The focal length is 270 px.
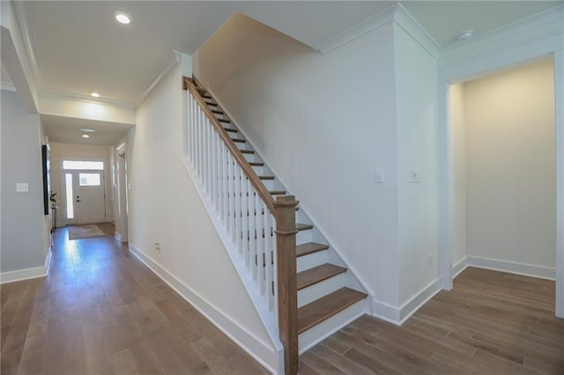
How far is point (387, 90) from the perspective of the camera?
229 cm

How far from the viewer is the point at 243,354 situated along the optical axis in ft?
6.32

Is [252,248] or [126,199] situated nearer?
[252,248]

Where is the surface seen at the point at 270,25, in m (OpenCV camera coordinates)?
(-0.10, -1.43, 2.35)

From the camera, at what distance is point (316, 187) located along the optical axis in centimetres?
291

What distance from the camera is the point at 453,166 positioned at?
3.14 m

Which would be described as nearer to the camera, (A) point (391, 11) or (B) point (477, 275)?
(A) point (391, 11)

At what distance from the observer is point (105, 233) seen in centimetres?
727

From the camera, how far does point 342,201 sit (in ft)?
8.71

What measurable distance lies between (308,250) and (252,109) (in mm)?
2196

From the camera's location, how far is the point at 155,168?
3750 millimetres

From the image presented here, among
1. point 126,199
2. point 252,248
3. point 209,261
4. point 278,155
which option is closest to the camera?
point 252,248

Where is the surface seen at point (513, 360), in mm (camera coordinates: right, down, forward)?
(1539, 1152, 1779)

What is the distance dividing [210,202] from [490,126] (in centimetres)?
373

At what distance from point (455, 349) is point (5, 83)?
5862 mm

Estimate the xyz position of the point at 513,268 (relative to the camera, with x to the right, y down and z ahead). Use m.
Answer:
(2.95, 1.03, 3.41)

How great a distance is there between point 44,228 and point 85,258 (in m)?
0.90

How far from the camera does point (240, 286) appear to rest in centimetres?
207

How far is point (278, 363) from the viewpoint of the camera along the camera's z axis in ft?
5.52

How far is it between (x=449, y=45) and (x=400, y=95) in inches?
41.9

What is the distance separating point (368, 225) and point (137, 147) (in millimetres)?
4059

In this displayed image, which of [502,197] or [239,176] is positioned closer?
[239,176]

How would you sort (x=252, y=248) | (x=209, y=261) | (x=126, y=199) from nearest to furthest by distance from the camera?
1. (x=252, y=248)
2. (x=209, y=261)
3. (x=126, y=199)
